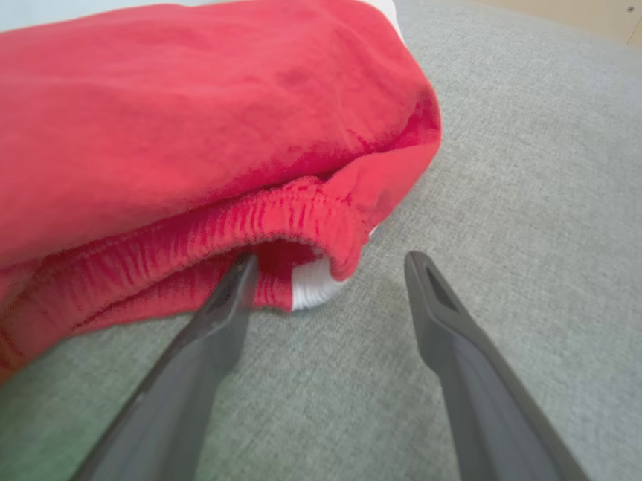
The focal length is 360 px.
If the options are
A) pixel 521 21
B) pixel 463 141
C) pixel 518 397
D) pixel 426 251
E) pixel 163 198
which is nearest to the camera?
pixel 518 397

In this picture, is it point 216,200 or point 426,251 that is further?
point 426,251

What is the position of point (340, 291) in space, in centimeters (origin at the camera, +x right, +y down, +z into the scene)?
(0.6, 1.6, 10.9)

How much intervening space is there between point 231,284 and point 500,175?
13.1 centimetres

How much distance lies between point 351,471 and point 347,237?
0.056 meters

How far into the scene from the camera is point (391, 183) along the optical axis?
0.115m

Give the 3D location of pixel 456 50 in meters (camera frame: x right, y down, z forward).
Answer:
(0.098, -0.137, 0.260)

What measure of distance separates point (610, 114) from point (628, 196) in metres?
0.089

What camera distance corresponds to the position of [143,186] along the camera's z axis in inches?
3.28

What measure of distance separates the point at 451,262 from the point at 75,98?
0.116 metres

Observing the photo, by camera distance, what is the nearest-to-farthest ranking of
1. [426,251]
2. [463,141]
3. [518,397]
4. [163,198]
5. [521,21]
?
1. [518,397]
2. [163,198]
3. [426,251]
4. [463,141]
5. [521,21]

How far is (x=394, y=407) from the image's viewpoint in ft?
0.292

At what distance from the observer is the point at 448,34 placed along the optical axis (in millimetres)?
288

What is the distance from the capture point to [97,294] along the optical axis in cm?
9.4

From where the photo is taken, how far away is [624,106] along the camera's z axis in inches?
9.14

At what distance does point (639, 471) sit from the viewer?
0.086 metres

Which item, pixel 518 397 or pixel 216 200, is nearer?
pixel 518 397

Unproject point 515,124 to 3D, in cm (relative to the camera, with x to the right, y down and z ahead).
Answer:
(10.7, -6.4, 19.6)

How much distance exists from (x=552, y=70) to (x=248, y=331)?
290 mm

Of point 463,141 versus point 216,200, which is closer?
point 216,200

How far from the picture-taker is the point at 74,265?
91mm

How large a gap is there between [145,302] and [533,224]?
14.4cm

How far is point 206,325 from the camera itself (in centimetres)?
7.8
